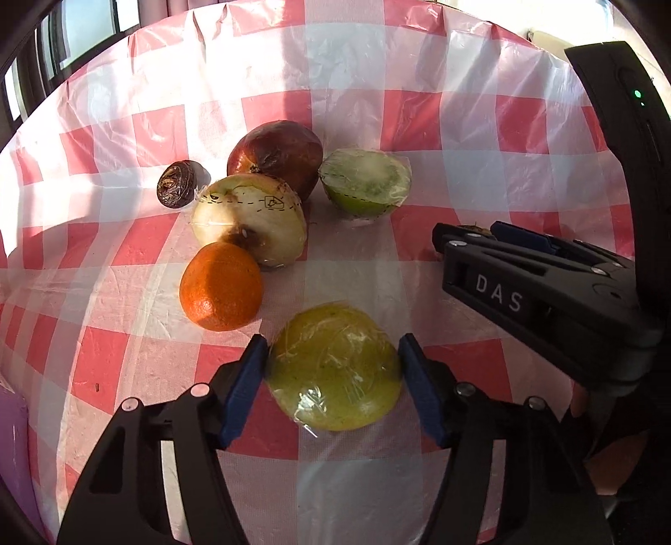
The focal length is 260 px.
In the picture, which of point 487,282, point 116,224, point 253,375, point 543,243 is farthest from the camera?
point 116,224

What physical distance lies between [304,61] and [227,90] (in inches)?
2.48

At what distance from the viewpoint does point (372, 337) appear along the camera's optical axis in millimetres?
104

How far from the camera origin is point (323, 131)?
0.608ft

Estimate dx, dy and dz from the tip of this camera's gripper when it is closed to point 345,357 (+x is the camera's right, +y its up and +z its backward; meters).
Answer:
(0.005, 0.004, 0.036)

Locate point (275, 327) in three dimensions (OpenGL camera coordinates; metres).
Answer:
(-0.031, -0.027, -0.132)

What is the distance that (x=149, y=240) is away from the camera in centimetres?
17.0

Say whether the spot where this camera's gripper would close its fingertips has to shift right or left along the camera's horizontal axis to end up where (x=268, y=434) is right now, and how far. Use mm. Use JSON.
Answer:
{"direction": "left", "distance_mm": 30}

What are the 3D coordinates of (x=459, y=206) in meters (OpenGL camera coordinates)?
(0.102, 0.057, -0.190)

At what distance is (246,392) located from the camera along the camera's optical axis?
0.283ft

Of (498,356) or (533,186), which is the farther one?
(533,186)

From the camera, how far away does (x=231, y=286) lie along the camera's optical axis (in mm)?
104

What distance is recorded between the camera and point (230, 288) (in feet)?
0.34

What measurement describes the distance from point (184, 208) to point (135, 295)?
0.09m

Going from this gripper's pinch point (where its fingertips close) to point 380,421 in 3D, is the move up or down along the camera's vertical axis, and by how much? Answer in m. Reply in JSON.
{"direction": "down", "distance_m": 0.032}

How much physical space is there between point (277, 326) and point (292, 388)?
0.04 metres

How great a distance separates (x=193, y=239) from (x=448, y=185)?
20.7 cm

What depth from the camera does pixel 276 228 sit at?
4.82 inches

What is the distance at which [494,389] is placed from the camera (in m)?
0.11

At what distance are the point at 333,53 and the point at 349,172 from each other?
0.10 meters

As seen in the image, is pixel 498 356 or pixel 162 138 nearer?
pixel 498 356

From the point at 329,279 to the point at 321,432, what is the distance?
3.30 inches

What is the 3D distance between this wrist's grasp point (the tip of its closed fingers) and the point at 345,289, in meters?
0.03

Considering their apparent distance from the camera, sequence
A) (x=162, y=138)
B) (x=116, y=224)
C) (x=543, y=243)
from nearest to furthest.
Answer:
1. (x=543, y=243)
2. (x=162, y=138)
3. (x=116, y=224)

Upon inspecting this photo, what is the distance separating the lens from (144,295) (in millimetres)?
141

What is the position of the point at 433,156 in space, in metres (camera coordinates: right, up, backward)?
(0.085, 0.102, -0.194)
